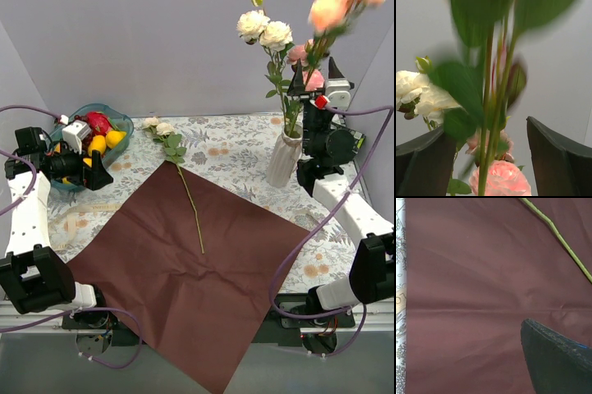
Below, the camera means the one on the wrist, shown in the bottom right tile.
- depth to the spot at (460, 377): 0.364 m.
- more remote of the spot at (444, 342) and the lone stem near (524, 198): The lone stem near (524, 198).
- the spot at (580, 390) camera distance: 0.093 m.
- depth reading for the spot at (562, 259): 0.444 m.
- measured distance the spot at (562, 259) to the lone stem near (524, 198): 0.110 m.
- the spot at (460, 377) ↔ the spot at (580, 390) distance: 0.291 m.
